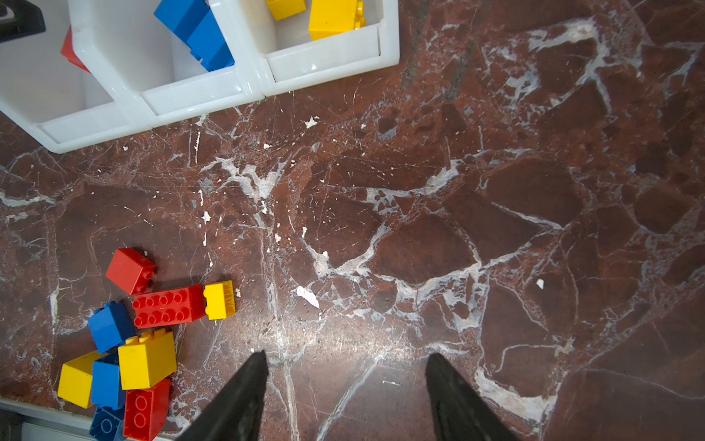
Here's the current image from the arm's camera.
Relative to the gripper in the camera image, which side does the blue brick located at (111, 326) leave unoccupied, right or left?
Right
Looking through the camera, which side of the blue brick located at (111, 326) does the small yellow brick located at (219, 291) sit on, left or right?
Right
